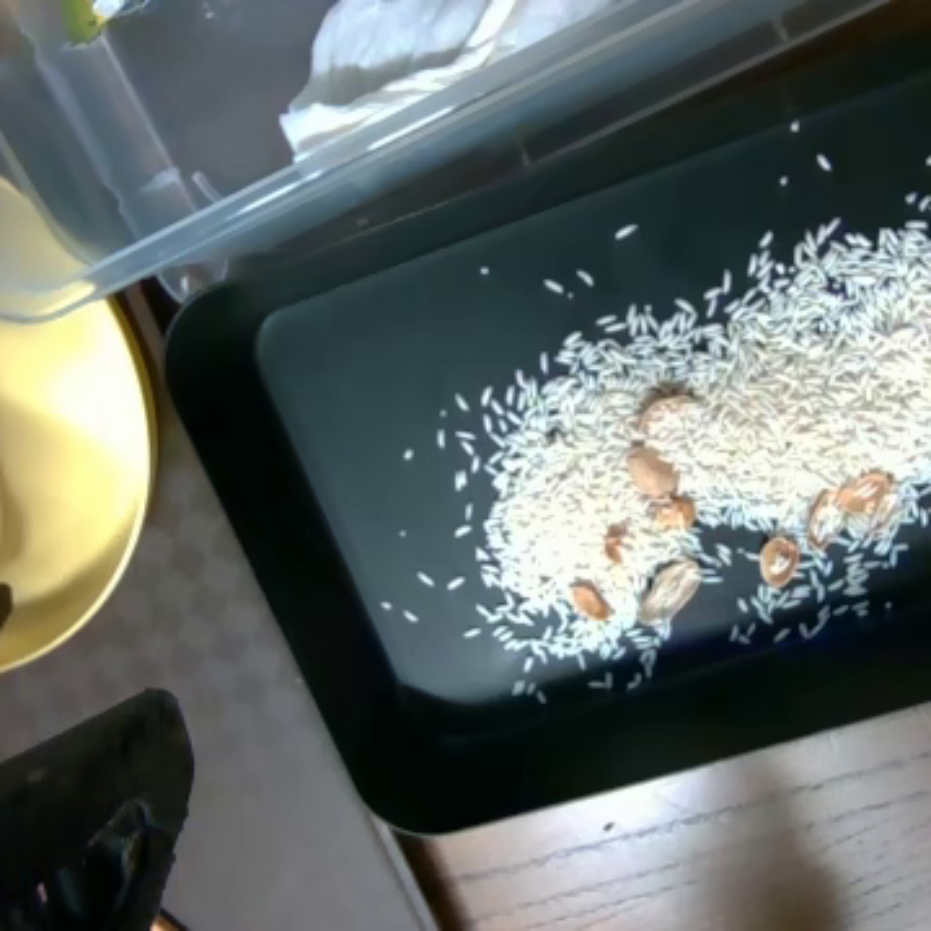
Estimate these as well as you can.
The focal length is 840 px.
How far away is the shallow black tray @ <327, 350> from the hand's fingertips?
21 cm.
